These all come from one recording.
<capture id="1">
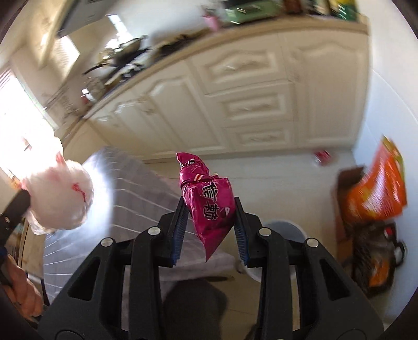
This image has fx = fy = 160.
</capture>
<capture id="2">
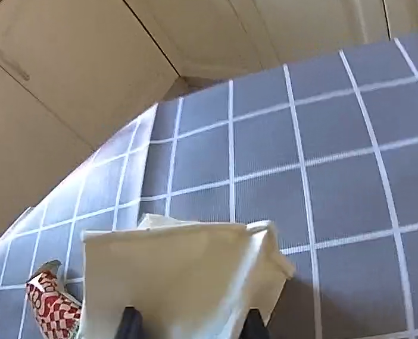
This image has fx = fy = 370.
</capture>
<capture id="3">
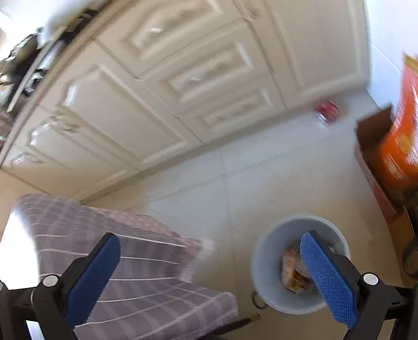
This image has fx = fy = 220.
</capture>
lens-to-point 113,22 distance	49.6 centimeters.
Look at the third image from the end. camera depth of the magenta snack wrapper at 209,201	10.3 centimeters.
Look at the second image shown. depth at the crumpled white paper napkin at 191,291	10.6 centimeters.
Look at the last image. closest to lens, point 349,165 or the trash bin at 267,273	The trash bin at 267,273.
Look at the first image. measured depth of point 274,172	94.8 centimeters.
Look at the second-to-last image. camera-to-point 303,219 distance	14.6 centimeters.
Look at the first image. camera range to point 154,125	103.3 centimeters.
